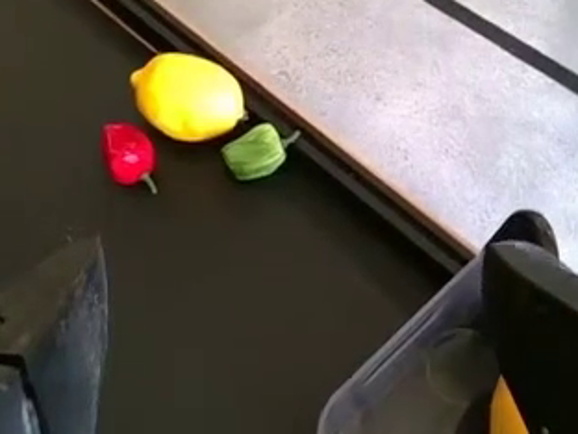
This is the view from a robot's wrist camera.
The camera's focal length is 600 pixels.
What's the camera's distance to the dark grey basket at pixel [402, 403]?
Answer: About 30.9 centimetres
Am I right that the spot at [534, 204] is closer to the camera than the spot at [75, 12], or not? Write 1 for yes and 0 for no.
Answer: 0
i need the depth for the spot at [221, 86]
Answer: About 35.6 centimetres
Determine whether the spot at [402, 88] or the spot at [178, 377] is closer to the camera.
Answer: The spot at [178, 377]
